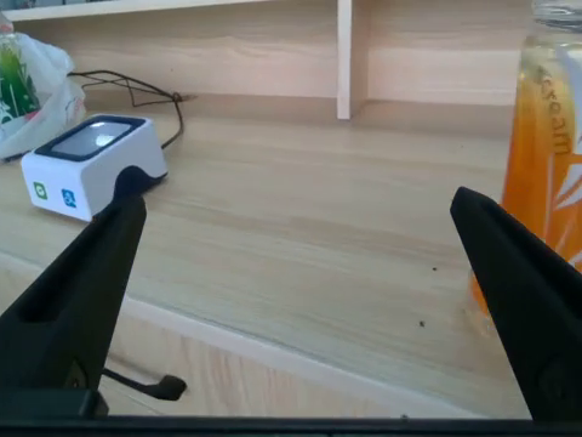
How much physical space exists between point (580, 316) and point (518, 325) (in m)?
0.01

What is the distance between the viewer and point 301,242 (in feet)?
1.07

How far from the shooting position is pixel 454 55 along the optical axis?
555mm

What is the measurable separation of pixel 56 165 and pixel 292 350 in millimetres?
274

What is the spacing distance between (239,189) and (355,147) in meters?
0.16

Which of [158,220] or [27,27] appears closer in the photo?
[158,220]

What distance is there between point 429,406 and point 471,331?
5.7 cm

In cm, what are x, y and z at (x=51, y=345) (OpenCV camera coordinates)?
(-4.2, 2.2, 6.7)

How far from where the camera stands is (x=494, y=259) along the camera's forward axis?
106 millimetres

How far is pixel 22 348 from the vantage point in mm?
65

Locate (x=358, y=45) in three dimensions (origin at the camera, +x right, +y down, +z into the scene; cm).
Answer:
(9.0, -23.5, 54.9)

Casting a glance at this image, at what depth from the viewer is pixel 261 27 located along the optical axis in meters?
0.65

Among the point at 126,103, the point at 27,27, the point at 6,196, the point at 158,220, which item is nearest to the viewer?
the point at 158,220

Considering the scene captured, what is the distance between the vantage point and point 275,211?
370 mm

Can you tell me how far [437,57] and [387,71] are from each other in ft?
0.23

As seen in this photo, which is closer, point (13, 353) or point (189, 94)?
point (13, 353)

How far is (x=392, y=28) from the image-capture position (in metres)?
0.56

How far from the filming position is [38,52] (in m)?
0.60

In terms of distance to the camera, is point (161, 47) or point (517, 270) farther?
point (161, 47)

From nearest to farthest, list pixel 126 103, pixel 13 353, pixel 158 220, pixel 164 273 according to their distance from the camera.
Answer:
pixel 13 353 < pixel 164 273 < pixel 158 220 < pixel 126 103

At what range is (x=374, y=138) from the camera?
0.50 meters

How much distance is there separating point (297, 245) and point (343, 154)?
0.18 meters

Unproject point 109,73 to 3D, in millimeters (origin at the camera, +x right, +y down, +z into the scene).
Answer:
(-353, -281, 756)
